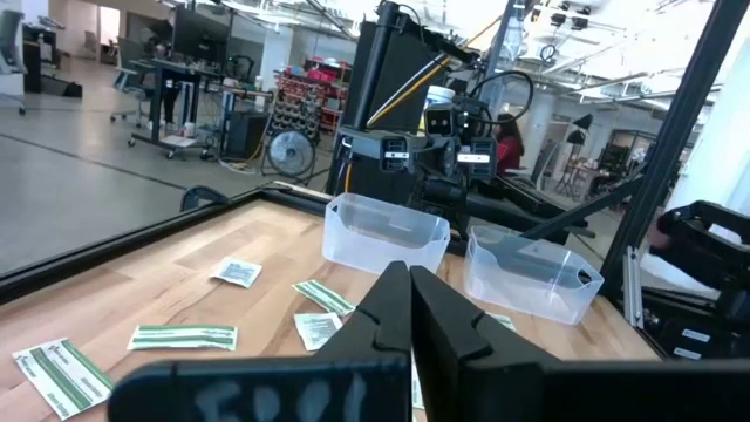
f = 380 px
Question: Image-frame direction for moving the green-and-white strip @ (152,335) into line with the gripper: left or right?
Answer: right

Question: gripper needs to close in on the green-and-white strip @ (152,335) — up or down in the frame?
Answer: down

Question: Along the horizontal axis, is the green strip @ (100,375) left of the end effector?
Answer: yes

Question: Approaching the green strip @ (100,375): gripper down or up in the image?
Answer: down

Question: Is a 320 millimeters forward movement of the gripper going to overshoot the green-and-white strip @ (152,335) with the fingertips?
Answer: yes

